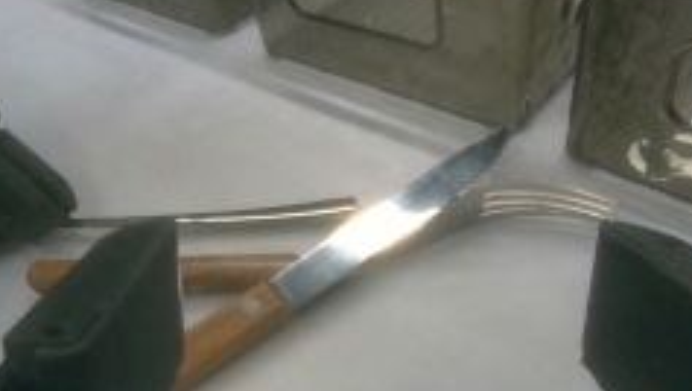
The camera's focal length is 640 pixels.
Can you measure the surface at (176, 217) to the surface at (527, 4)? (in cm) Round it. -> Approximately 15 cm.
Give me the range from the camera to the surface at (51, 380). (in cm) Round it. -> Approximately 6 cm.
If I'm looking through this camera, how far away is the surface at (185, 65)? (in cm) Round it. -> Approximately 34 cm.
When you look at this picture and think about how far things are from the camera, which would you say is nearer, the surface at (176, 217) or the surface at (156, 126)? -> The surface at (176, 217).
Quick one: depth of the surface at (579, 112)? (in cm) Round it. -> Approximately 23 cm.
Depth estimate for the surface at (602, 77), please. (in cm) Round it. -> Approximately 22 cm.
Can you tell if the surface at (527, 4) is more than 40 cm away from the camera? True or false? -> False.
Length of the straight line joining the surface at (579, 112) and the surface at (51, 380)? (in cm) Round it. -> Approximately 21 cm.
